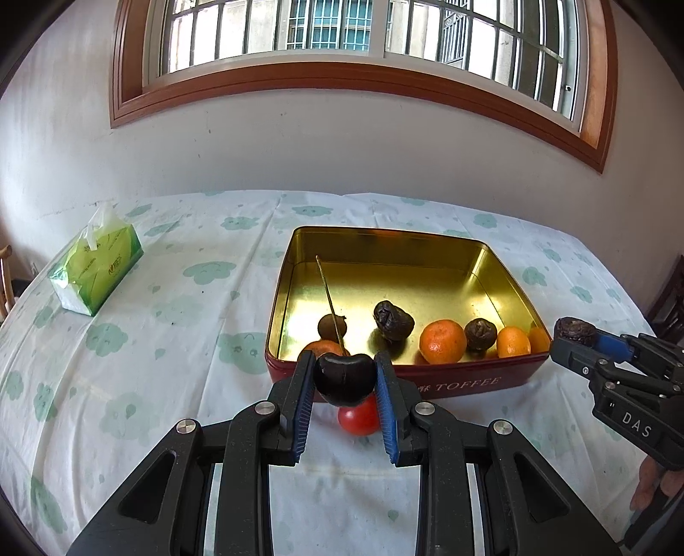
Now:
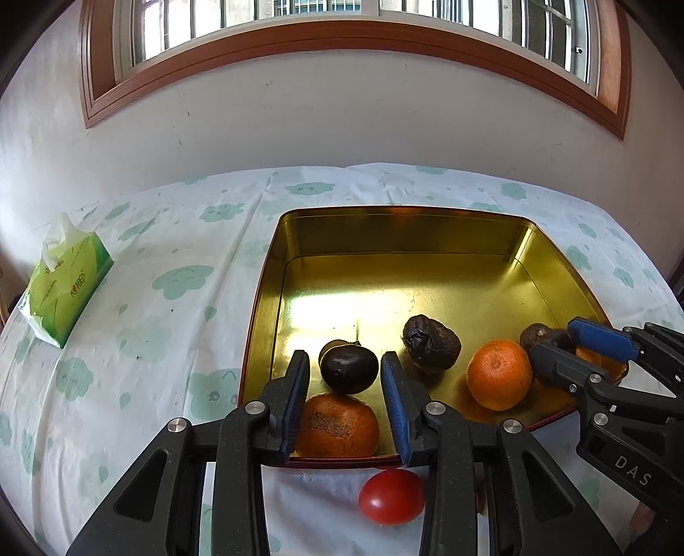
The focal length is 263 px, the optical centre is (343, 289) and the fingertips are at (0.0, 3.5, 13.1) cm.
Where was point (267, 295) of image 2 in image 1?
[281, 288]
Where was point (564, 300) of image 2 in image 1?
[507, 305]
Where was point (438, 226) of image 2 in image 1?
[412, 245]
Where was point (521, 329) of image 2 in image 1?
[468, 321]
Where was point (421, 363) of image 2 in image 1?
[386, 332]
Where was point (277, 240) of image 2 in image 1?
[290, 249]
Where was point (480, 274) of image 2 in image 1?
[444, 282]
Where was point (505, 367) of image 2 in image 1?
[444, 336]
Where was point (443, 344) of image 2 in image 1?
[400, 318]
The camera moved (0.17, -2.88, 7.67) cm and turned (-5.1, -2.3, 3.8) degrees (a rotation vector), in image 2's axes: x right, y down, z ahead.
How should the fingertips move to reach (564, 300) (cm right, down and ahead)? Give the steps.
Match in image 1: (507, 305)
Lens distortion: too large to triangulate
Depth ≈ 16.6 cm
Right of the camera ≈ 18.9 cm
Down from the camera ≈ 1.0 cm
From the fingertips = (right, down, depth) - fingertips = (18.9, 1.0, 16.6) - (0.0, 3.5, 13.1) = (18.9, -2.5, 3.5) cm
Between the fingers? no
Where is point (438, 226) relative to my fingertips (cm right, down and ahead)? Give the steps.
Match in image 1: (412, 245)
Lens distortion: too large to triangulate
Depth ≈ 21.6 cm
Right of the camera ≈ 8.3 cm
Down from the camera ≈ -5.5 cm
From the fingertips = (right, down, depth) - fingertips = (8.3, -5.5, 21.6) - (0.0, 3.5, 13.1) = (8.3, -9.0, 8.5) cm
Between the fingers? no
